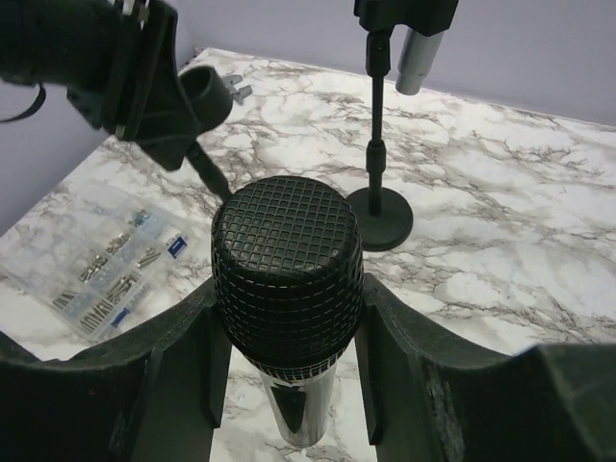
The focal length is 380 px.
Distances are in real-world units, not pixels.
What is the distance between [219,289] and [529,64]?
2.273ft

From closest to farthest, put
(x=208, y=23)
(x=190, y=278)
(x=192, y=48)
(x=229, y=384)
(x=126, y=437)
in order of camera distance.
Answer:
(x=126, y=437)
(x=229, y=384)
(x=190, y=278)
(x=208, y=23)
(x=192, y=48)

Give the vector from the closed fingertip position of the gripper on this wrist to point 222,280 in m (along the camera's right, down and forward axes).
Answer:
(-0.016, -0.008, -0.053)

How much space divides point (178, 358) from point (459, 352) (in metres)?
0.056

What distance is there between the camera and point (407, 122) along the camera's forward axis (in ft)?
2.193

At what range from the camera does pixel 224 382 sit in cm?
12.2

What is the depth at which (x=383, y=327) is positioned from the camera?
9.0cm

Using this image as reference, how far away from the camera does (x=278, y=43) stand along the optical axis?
810 mm

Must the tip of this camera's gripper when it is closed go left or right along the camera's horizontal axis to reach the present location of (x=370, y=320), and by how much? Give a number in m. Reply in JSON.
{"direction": "right", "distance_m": 0.023}

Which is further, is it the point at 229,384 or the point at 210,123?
the point at 229,384

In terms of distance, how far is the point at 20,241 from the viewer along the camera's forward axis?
2.045 ft

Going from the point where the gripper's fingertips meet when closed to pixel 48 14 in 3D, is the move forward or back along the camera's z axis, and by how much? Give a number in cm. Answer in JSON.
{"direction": "forward", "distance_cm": 6.3}

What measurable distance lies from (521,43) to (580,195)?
0.255 metres

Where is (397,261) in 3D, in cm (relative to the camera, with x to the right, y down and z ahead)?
(11.9, 3.9, 51.7)

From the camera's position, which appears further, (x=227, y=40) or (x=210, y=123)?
(x=227, y=40)

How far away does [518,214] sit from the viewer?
1.755ft

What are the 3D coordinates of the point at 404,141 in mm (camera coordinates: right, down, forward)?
(161, -157, 645)

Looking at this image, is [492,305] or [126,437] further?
[492,305]

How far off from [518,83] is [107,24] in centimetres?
63.7

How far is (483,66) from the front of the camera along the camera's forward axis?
0.642 metres

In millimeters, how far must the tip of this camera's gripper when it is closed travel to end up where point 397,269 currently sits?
383

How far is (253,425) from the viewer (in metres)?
0.423

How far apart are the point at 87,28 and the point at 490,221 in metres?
0.508

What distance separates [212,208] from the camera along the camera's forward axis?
612 millimetres

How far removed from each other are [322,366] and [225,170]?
0.584 meters

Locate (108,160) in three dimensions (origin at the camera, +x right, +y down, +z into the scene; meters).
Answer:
(-0.384, -0.138, 0.711)

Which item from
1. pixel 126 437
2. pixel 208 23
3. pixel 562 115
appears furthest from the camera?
pixel 208 23
